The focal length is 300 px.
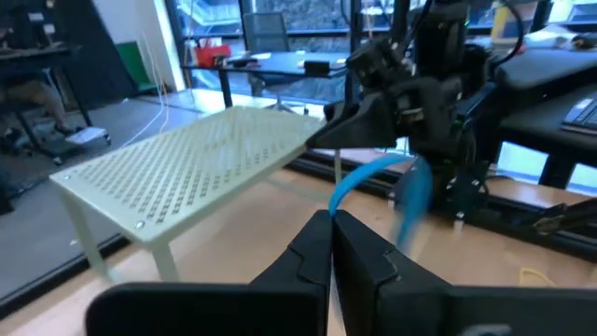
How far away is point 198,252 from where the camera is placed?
451 mm

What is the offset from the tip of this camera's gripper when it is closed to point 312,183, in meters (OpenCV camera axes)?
(0.013, 0.006, 0.492)

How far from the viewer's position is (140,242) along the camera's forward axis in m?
0.253

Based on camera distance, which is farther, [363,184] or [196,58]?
[196,58]

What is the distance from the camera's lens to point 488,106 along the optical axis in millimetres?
599

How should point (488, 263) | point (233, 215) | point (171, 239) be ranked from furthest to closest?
point (233, 215)
point (488, 263)
point (171, 239)

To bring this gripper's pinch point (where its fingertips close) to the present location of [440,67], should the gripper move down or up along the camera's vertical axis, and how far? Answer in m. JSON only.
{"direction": "up", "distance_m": 0.137}

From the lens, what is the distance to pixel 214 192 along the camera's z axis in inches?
12.01

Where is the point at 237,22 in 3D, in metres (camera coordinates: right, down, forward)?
(-0.850, -1.973, 4.004)

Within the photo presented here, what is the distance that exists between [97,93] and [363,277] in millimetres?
4503

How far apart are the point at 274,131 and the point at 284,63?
1918mm

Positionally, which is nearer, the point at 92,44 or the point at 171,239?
the point at 171,239

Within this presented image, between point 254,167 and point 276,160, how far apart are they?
29 mm

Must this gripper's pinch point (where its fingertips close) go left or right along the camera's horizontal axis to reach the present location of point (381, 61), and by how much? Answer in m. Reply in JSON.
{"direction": "right", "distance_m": 0.075}

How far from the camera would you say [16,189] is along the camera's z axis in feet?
7.636

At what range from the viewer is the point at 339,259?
3.46 inches

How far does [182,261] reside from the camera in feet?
1.428

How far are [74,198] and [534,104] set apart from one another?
2.792 feet

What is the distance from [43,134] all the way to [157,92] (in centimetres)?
186.1

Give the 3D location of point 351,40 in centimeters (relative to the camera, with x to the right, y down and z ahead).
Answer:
(54.9, -143.0, 330.1)

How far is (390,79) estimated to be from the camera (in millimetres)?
323

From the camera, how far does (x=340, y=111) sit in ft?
1.185

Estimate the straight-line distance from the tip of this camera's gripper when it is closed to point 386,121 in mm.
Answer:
228

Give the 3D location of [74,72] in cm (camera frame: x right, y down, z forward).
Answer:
(-255.1, -110.8, 335.6)

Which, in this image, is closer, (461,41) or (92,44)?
(461,41)

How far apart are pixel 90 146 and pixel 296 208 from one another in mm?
3285

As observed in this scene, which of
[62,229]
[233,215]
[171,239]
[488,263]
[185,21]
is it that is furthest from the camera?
[185,21]
